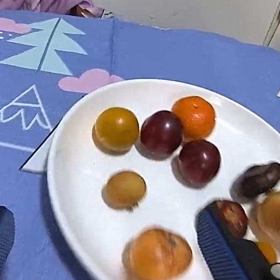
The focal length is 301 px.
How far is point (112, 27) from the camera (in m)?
0.449
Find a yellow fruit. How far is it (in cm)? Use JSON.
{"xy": [115, 128], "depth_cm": 24.8}
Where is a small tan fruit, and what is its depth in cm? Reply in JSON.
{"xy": [123, 189], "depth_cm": 21.1}
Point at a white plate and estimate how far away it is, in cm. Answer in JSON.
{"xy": [71, 203], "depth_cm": 20.0}
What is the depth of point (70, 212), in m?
0.190
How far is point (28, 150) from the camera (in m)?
0.257
